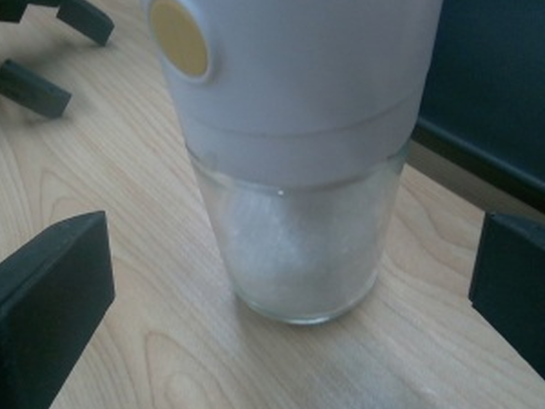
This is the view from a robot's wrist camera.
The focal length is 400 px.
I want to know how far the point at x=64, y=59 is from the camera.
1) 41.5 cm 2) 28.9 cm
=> 2) 28.9 cm
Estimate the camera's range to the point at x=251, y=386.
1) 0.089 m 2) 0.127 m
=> 2) 0.127 m
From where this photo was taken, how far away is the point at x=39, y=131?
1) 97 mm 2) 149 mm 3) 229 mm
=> 3) 229 mm
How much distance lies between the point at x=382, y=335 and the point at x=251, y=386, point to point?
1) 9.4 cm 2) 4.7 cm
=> 2) 4.7 cm
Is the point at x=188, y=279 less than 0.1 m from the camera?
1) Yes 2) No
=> 2) No
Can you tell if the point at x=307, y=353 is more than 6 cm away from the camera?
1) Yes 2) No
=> 1) Yes
